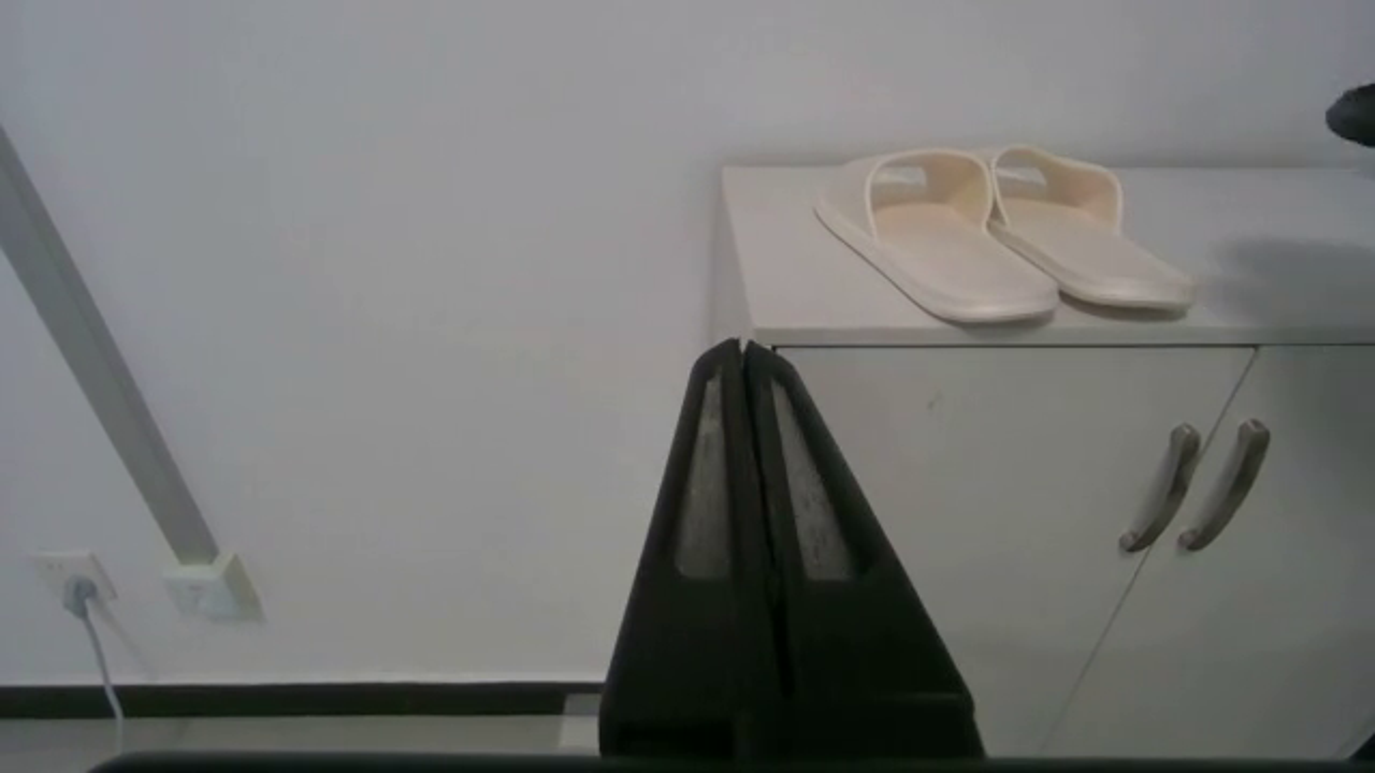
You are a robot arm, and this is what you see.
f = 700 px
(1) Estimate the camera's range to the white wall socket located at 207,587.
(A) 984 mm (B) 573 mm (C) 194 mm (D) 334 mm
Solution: (B)
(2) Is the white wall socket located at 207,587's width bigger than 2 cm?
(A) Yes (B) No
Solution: (A)
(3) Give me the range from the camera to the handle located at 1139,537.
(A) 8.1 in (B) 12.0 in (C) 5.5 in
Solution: (B)
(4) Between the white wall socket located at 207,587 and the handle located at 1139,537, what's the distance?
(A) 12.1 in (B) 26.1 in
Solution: (B)
